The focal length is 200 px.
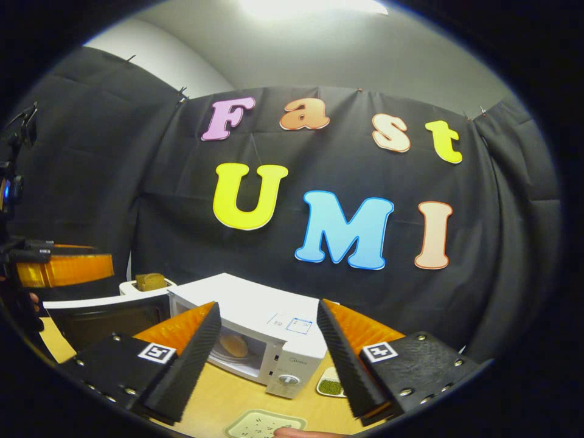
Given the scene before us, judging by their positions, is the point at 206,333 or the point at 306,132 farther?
the point at 306,132

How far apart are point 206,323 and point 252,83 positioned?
279.6cm

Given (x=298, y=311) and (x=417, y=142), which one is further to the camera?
(x=417, y=142)

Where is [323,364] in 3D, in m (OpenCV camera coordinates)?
(0.117, 0.498, 0.429)

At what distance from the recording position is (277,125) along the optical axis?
31.38 inches

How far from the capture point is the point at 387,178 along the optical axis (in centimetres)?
66.0

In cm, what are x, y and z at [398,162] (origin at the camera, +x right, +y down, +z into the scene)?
(42.5, -25.2, 65.8)

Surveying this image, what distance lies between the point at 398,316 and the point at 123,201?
1409mm

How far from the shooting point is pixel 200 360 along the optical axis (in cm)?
7.3

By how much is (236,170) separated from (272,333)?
718mm

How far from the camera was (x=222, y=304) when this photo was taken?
0.387 m

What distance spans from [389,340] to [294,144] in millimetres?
808

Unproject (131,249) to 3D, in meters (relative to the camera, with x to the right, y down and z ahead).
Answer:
(-0.876, 0.191, 0.794)

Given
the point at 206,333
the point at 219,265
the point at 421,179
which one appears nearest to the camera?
the point at 206,333

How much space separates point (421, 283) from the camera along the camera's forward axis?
0.567m

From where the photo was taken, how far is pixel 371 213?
658 mm

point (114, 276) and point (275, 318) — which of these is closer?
point (275, 318)

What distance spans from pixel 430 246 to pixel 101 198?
1.559 metres

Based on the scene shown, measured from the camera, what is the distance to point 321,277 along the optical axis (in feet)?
2.201

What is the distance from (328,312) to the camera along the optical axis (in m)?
0.123

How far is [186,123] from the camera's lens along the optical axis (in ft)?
2.951

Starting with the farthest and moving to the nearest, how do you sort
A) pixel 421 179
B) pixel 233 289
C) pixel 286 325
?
pixel 421 179, pixel 233 289, pixel 286 325

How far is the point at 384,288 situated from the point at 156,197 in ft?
3.811
